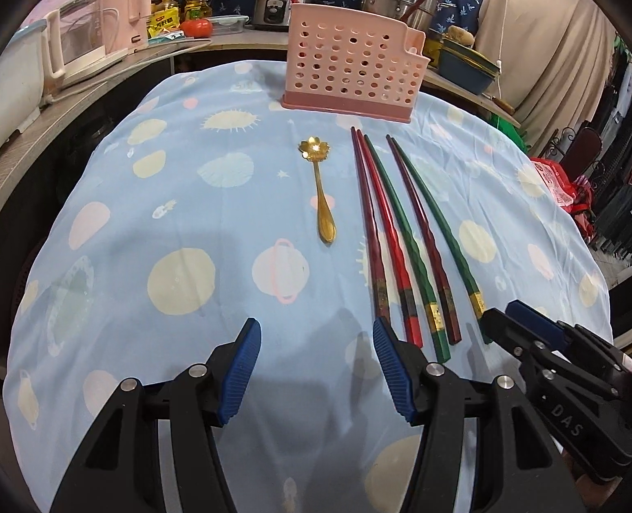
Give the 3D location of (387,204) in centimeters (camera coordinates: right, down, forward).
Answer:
(5.8, -4.2, 19.5)

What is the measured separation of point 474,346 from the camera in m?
0.140

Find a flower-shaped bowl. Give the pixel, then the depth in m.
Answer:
[321, 191], 0.196 m

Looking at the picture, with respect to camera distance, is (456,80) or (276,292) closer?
(276,292)

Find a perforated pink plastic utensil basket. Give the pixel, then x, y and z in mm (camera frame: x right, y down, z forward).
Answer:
(352, 69), at (45, -228, 241)

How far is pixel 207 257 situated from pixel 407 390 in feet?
0.438

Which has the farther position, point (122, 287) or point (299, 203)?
point (299, 203)

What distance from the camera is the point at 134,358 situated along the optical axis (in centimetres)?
10.3

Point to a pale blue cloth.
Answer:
(185, 220)

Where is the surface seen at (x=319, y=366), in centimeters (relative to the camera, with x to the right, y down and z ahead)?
(0.2, 5.8, 12.4)

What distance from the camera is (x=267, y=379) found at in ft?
0.379

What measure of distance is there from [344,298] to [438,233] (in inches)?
4.16

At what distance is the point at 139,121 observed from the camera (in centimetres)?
22.9

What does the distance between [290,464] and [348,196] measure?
18.8cm

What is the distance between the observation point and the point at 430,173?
240 mm

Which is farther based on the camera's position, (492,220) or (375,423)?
(492,220)

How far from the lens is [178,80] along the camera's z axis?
0.958 feet

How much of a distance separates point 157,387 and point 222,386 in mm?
27

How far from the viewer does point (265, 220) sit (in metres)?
0.171

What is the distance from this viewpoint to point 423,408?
6.2cm
